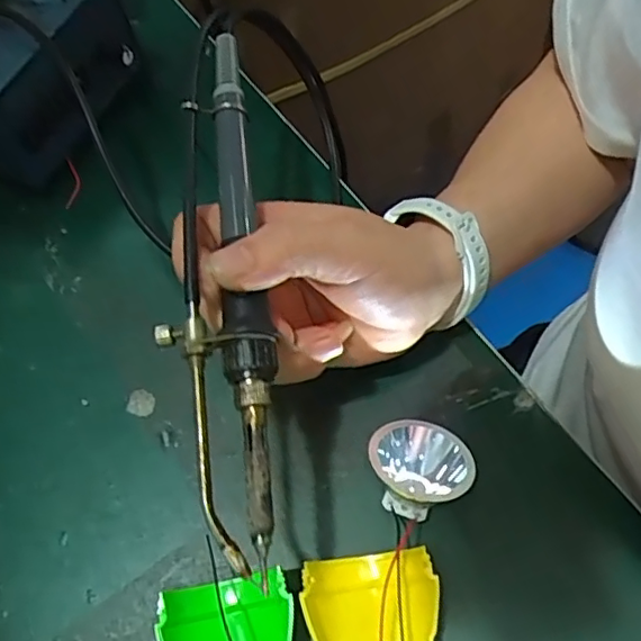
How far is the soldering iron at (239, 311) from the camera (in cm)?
24.5
